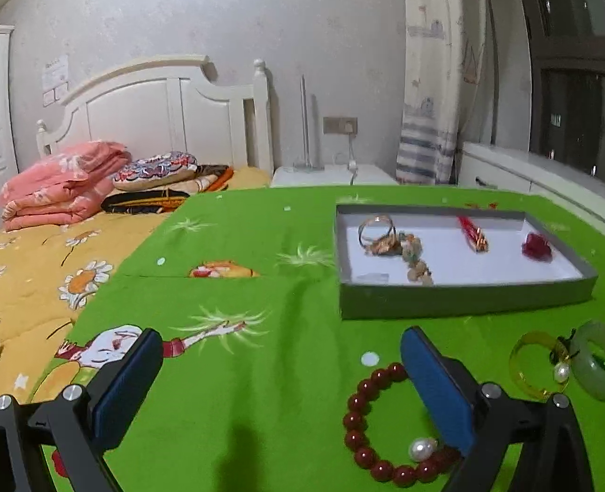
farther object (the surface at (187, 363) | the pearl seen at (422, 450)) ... The surface at (187, 363).
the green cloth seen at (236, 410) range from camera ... 14.6cm.
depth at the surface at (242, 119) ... 129.8cm.
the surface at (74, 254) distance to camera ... 67.8cm.
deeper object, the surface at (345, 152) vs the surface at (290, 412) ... The surface at (345, 152).
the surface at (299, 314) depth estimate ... 22.2cm.
